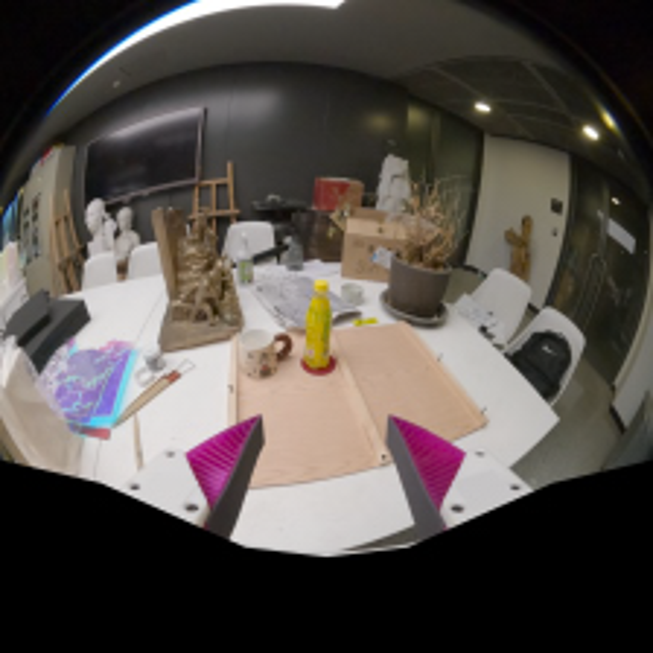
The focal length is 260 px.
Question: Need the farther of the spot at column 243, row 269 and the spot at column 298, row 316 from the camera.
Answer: spot at column 243, row 269

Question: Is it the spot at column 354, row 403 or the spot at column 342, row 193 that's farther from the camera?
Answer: spot at column 342, row 193

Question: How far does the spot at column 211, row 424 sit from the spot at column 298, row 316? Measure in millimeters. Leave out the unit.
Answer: 466

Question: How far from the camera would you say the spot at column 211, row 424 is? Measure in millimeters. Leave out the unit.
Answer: 473

